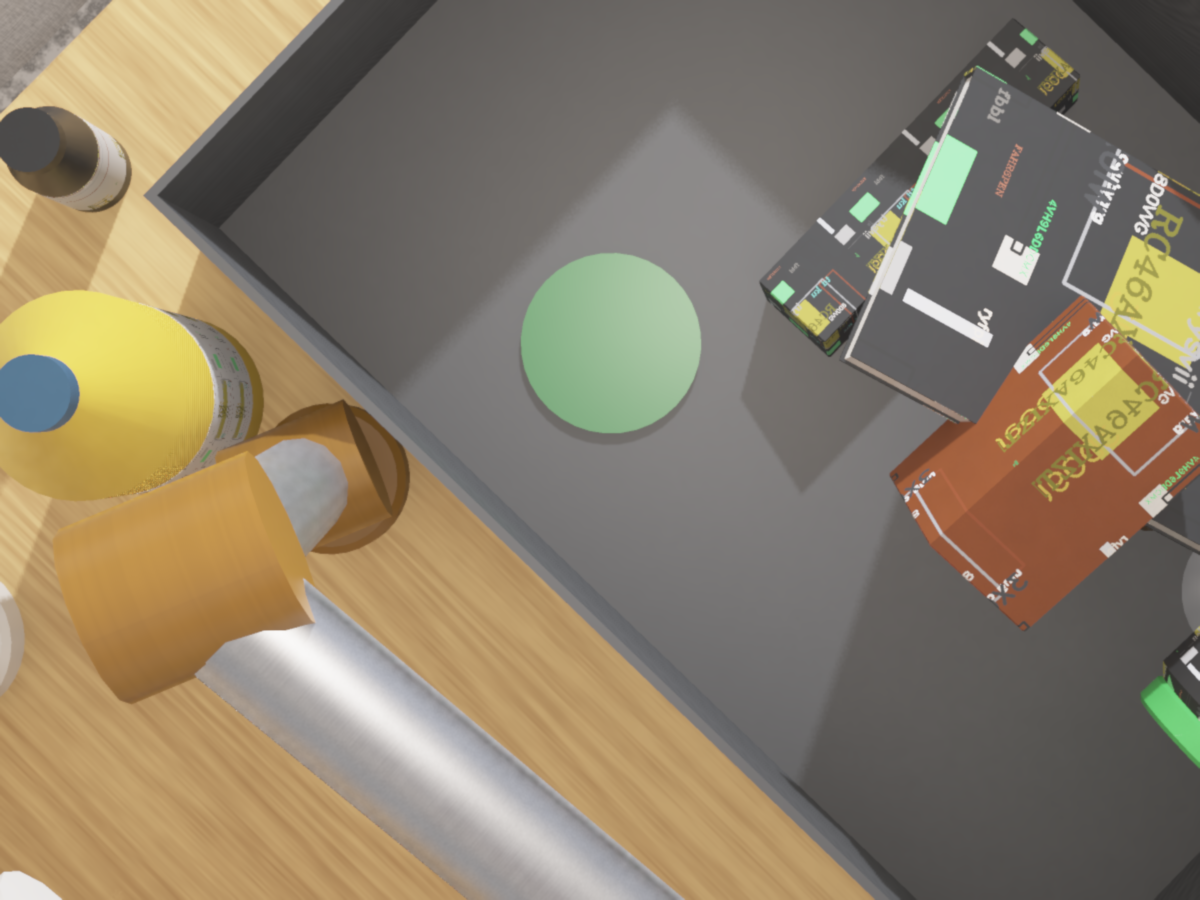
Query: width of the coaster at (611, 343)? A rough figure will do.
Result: 92 millimetres.
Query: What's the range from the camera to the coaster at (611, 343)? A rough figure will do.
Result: 1173 millimetres.
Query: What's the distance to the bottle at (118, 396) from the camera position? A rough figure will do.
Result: 911 millimetres.
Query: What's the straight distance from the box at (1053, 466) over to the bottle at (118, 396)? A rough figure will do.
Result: 396 millimetres.
